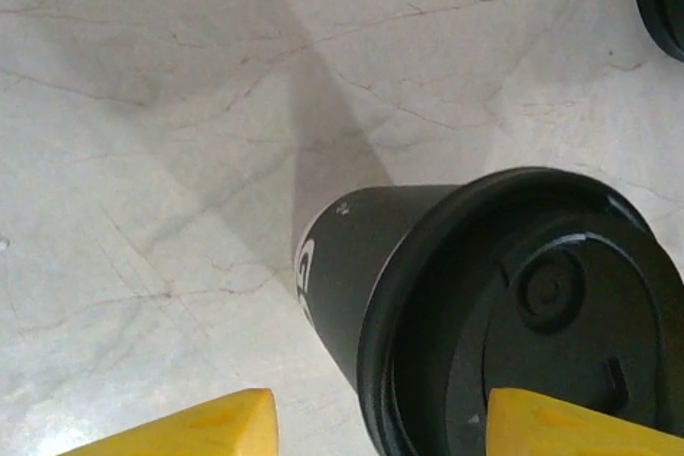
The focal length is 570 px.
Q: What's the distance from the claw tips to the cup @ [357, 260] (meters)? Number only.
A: 0.055
